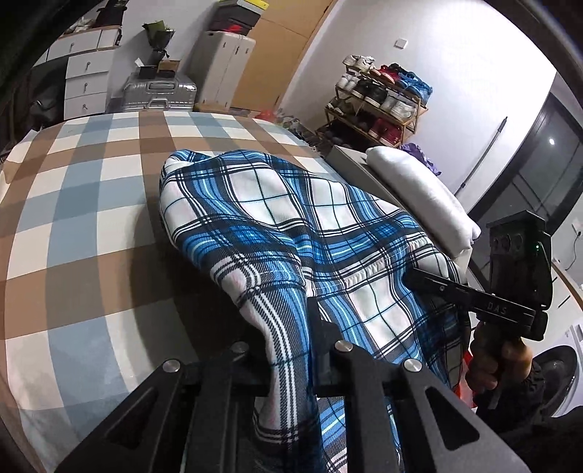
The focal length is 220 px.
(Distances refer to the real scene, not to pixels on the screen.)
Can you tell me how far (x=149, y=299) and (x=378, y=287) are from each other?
0.613ft

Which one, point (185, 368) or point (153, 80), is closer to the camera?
point (185, 368)

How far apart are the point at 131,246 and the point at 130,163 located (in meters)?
0.15

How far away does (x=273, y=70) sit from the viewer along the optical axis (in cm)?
162.1

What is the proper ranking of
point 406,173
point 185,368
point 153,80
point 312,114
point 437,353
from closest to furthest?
point 185,368, point 437,353, point 406,173, point 153,80, point 312,114

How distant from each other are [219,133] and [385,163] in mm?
331

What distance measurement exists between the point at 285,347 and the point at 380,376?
0.120 feet

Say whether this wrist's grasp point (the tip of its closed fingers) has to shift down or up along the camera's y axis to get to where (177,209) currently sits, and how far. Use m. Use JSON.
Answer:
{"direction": "up", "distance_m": 0.060}

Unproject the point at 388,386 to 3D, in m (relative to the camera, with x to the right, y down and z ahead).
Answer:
(0.032, 0.047, 0.063)

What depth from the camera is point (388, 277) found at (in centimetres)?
19.0

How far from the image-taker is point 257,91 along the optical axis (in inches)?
68.37

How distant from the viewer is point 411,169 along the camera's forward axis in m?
0.37

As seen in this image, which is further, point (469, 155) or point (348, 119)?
point (348, 119)

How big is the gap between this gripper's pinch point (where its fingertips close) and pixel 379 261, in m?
0.10

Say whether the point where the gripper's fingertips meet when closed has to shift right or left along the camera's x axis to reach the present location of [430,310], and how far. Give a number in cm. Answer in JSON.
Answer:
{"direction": "right", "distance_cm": 12.7}

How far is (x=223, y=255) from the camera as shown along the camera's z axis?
100 millimetres

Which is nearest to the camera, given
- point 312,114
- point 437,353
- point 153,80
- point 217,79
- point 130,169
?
point 437,353

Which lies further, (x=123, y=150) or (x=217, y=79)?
(x=217, y=79)

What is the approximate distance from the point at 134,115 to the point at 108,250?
38.8 cm

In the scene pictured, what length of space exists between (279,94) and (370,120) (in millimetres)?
1239

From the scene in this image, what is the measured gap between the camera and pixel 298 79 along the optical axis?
6.028ft

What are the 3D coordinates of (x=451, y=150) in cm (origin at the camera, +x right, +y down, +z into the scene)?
(93.8, -59.8, 100.6)

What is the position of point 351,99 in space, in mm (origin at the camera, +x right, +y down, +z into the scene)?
(385, -1018, 1228)

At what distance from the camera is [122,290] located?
0.14m

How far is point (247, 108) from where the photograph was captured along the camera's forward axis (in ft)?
6.05

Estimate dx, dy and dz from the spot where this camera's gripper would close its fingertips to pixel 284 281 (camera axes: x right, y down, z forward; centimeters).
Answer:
(-0.4, -2.1, -3.4)

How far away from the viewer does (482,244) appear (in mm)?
1297
